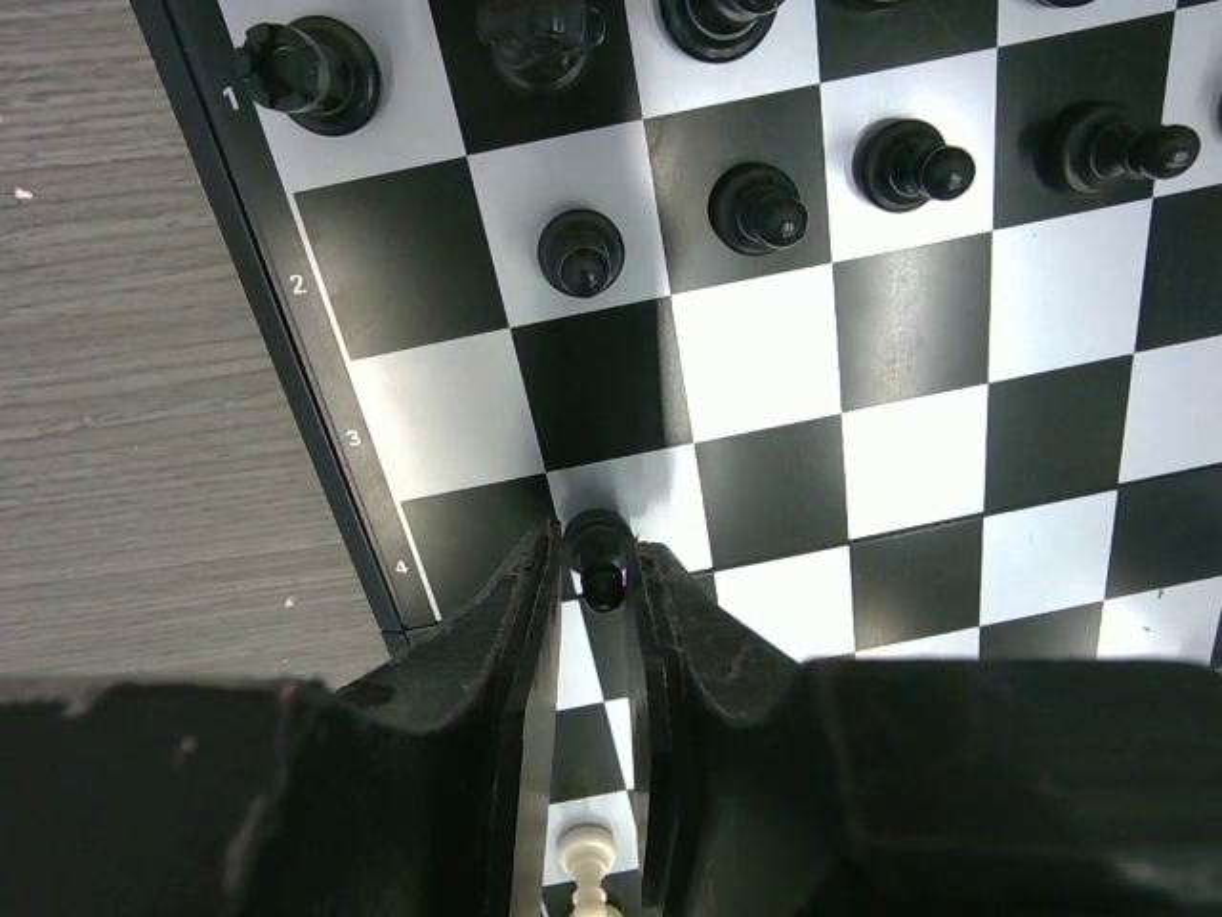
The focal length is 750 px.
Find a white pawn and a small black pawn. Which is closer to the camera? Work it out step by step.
White pawn: pixel (587, 849), depth ≈ 20.1 cm
Small black pawn: pixel (905, 167), depth ≈ 12.5 cm
Depths: 12.5 < 20.1
Closer to the camera: small black pawn
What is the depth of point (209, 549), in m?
0.176
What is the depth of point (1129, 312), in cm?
15.1
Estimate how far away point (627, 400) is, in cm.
15.1
